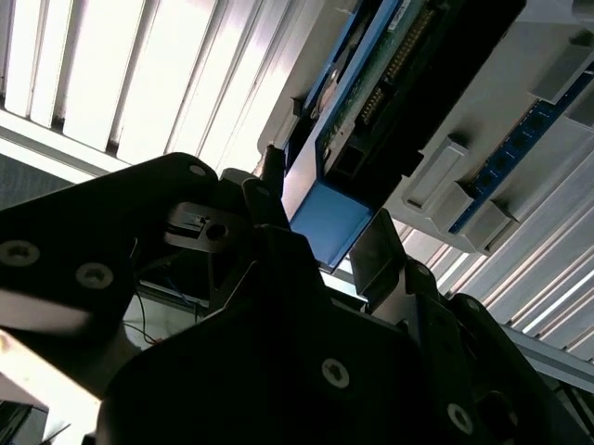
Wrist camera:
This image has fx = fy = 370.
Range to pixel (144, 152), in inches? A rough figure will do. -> 11
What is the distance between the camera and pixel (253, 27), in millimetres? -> 229
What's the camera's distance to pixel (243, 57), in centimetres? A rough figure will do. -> 24
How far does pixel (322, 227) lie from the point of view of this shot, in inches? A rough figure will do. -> 5
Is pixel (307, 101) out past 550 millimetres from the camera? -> no
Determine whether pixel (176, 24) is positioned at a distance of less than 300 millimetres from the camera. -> yes
